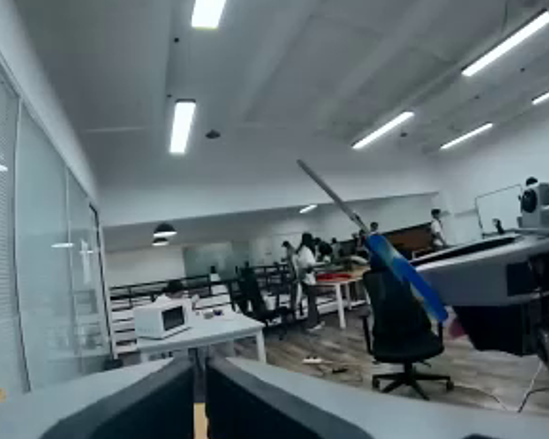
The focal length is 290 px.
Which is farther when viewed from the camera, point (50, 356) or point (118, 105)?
point (118, 105)

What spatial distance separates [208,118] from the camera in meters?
4.497

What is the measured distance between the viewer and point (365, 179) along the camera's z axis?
627.0cm

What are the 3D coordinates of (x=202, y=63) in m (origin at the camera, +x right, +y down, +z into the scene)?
(-0.811, -1.946, 3.222)

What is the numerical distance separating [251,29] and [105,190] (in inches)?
130.26

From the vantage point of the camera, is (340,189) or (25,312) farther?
(340,189)

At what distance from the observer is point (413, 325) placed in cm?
234.2

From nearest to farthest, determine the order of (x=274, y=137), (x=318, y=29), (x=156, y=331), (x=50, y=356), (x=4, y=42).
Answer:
1. (x=4, y=42)
2. (x=50, y=356)
3. (x=156, y=331)
4. (x=318, y=29)
5. (x=274, y=137)

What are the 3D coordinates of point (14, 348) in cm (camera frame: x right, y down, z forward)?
(-115.2, 62.0, 89.7)

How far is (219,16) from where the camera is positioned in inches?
66.73

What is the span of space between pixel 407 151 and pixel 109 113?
6388 millimetres

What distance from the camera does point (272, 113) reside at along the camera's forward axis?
4.836 m

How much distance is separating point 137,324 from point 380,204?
20.067 feet

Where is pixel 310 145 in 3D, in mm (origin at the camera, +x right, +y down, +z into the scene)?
(740, -1456, 5728)

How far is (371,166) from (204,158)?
11.928ft

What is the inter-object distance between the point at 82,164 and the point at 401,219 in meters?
6.851

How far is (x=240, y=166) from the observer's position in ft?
16.866

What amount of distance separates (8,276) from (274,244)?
16.541 feet

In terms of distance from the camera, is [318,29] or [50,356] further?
[318,29]

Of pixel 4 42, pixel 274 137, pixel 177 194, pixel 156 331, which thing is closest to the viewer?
pixel 4 42

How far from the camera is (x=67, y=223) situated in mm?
2131

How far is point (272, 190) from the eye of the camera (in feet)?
17.657

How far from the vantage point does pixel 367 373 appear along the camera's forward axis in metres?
2.731
